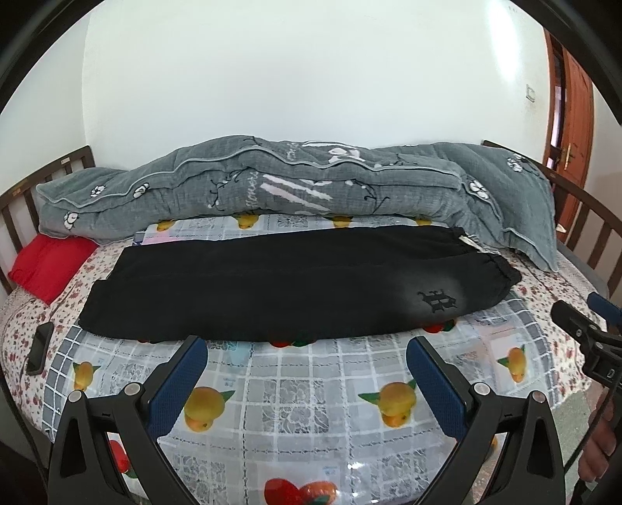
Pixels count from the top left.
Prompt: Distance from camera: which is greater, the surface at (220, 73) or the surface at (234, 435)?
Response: The surface at (220, 73)

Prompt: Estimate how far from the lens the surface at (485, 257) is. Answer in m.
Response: 0.437 metres

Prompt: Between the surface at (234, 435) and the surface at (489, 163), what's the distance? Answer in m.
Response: 0.964 metres

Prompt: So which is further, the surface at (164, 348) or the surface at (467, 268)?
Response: The surface at (467, 268)

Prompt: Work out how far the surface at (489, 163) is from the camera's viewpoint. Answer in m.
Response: 0.579 metres

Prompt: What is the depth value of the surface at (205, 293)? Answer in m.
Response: 0.386 metres

